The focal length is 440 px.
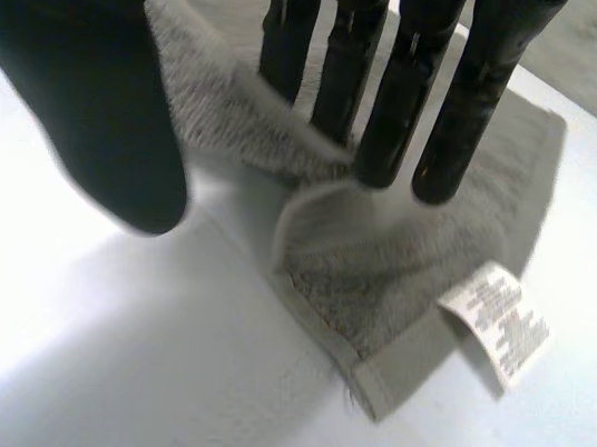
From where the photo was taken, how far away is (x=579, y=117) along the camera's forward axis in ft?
1.673

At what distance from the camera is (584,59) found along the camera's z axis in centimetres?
52.3

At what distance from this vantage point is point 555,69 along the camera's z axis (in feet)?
1.784

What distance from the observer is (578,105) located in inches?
21.33

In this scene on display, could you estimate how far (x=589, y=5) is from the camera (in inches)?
19.71

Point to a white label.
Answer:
(499,320)
